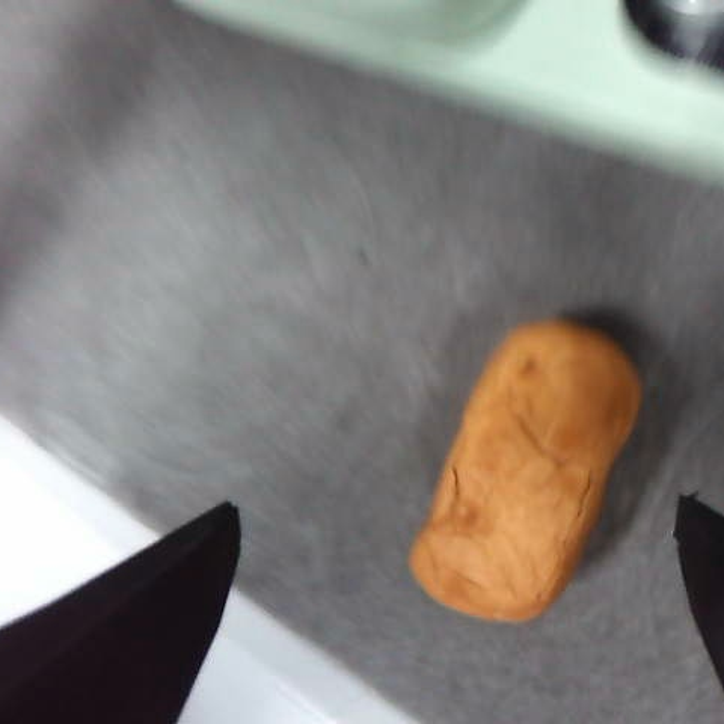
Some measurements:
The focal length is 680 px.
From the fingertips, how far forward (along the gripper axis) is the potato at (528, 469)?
2.3 in in the pointing direction.
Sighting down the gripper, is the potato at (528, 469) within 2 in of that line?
Yes
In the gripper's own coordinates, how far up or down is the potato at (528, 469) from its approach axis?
Shift 0.9 in down.
